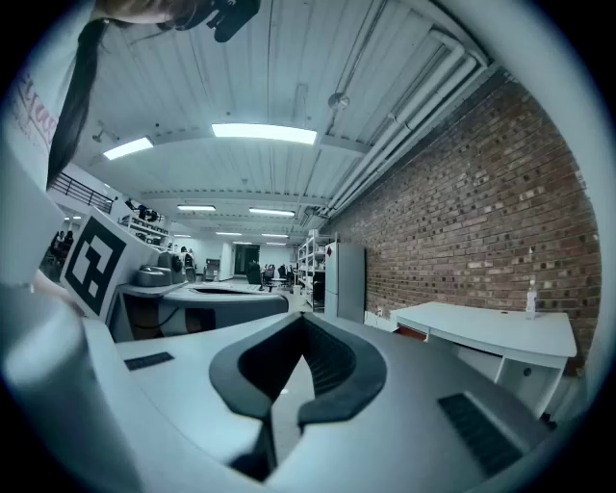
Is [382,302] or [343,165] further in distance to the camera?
[343,165]

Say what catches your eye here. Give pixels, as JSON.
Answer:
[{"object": "desk", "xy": [485, 329]}]

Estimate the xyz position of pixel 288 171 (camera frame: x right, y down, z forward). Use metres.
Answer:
(-0.324, -1.401, 2.735)

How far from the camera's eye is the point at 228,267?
4732 millimetres

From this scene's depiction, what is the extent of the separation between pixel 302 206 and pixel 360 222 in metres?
2.06

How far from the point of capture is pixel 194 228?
4257 mm

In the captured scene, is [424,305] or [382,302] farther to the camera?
[382,302]

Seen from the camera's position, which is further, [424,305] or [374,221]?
[374,221]

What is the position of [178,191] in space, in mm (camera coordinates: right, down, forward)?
(-3444, -1388, 3120)

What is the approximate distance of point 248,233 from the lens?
4569mm

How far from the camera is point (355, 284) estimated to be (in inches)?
91.25

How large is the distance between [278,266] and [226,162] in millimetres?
3717

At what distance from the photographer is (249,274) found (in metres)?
3.07

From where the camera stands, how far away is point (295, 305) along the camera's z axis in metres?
3.88

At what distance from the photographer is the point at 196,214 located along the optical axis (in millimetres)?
3963

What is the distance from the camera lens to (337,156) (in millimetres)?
2262

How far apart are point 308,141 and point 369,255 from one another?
198.7 cm

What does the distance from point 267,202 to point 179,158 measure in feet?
7.47
